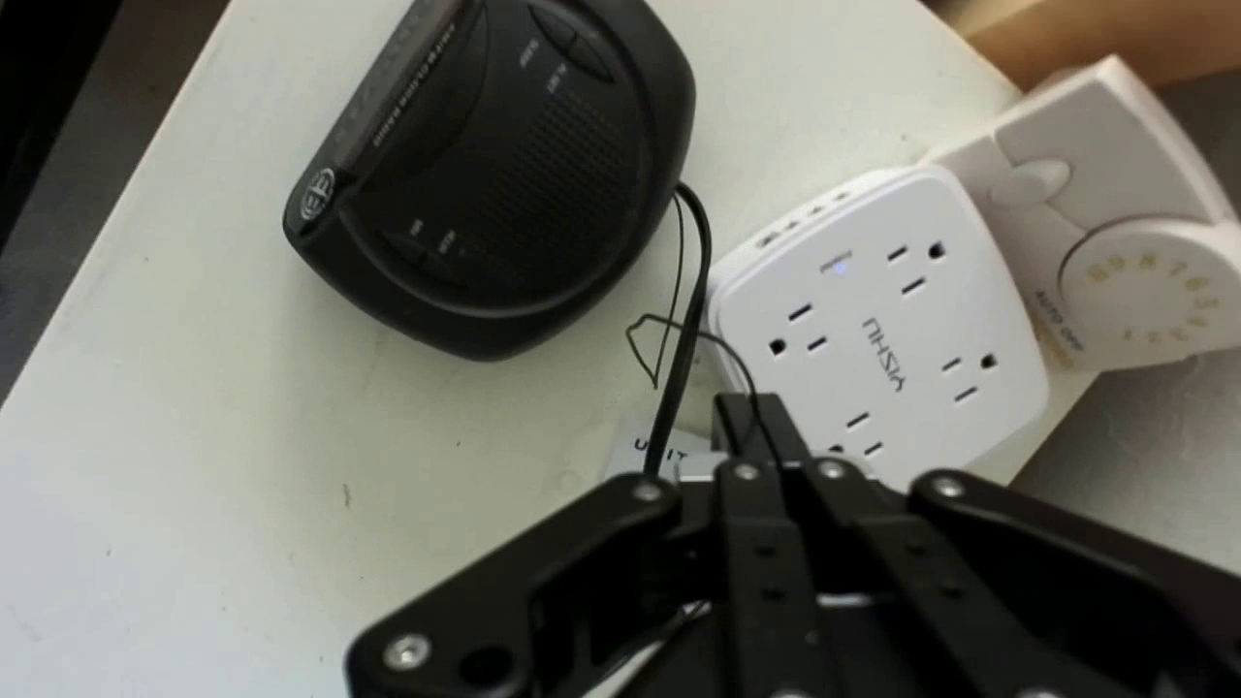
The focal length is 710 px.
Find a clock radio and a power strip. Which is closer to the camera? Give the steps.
Clock radio: at (480, 200), depth ≈ 21.8 cm
Power strip: at (868, 311), depth ≈ 24.3 cm
Compare the depths: 21.8 < 24.3
Answer: clock radio
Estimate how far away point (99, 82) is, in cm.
87.3
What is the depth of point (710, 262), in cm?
25.1
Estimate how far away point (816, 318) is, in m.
0.242
